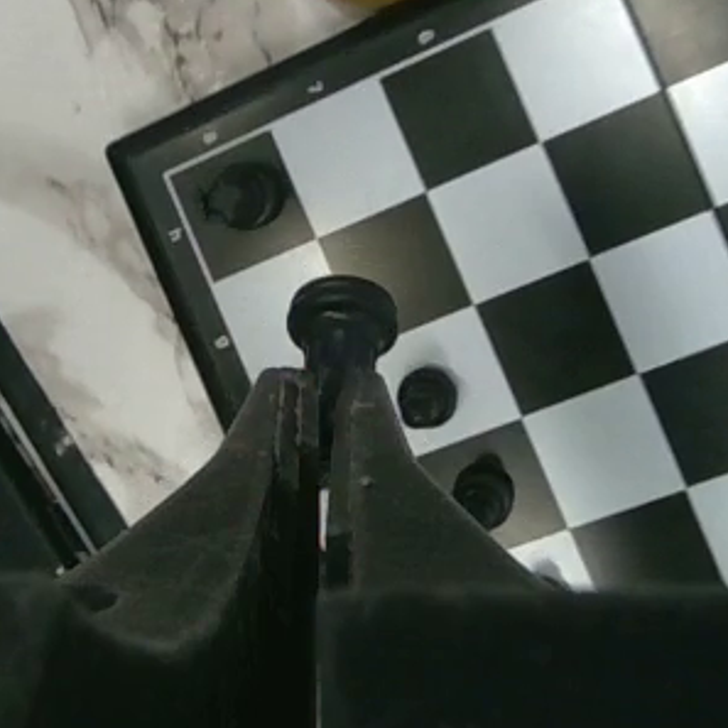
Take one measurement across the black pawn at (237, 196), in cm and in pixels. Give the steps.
True size ≈ 2.2 cm
Edges: (202, 196), (288, 196)
Size in pixels = 288 − 202 = 86 px
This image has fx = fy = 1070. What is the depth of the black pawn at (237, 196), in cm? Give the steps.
Distance = focal length × true size / size in pixels = 1070 × 2.2 / 86 = 27.4 cm
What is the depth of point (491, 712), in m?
0.031
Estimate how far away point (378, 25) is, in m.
0.272
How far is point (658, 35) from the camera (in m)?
0.258
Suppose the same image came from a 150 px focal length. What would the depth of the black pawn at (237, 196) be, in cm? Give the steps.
Distance = focal length × true size / size in pixels = 150 × 2.2 / 86 = 3.8 cm
